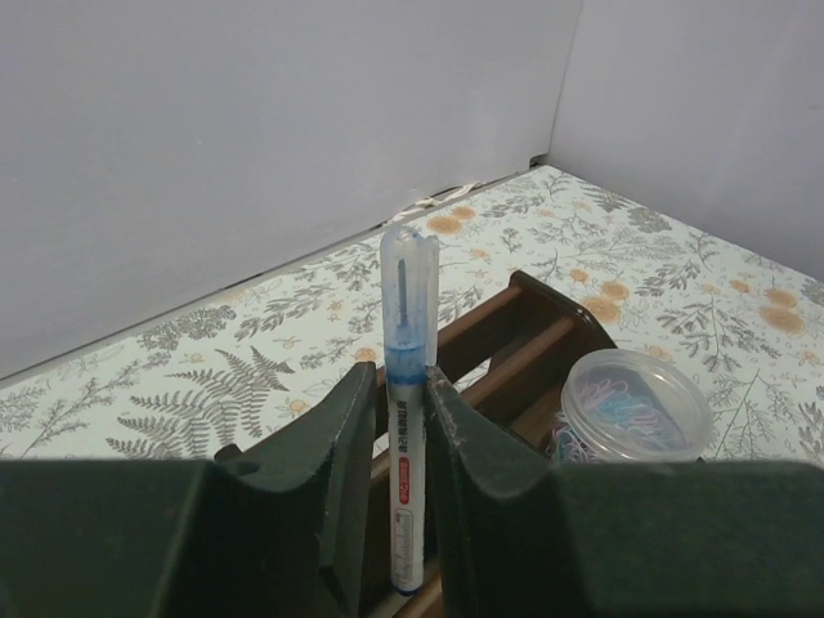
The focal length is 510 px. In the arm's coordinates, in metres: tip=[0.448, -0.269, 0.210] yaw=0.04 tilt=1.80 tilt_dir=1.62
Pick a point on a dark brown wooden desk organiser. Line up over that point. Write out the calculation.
Dark brown wooden desk organiser: pixel (531, 379)
Going straight down, the gripper lands at: (397, 374)
Error right in the picture ≈ 0.069 m
Error up in the picture ≈ 0.072 m
Picture right, in the arm's axes = (cos(yaw), sin(yaw)) = (cos(0.04), sin(0.04)) = (0.999, 0.040)
Picture up, in the arm's axes = (-sin(yaw), cos(yaw)) = (-0.040, 0.999)
Move = error right × picture right + error up × picture up = 0.069 × (0.999, 0.040) + 0.072 × (-0.040, 0.999) = (0.066, 0.075) m
Target = tip + move = (0.448, -0.269) + (0.066, 0.075) = (0.514, -0.194) m
Distance to move = √(0.066² + 0.075²) = 0.100 m
Lined up to begin with (within 0.02 m)? 0.100 ≥ 0.02, so no
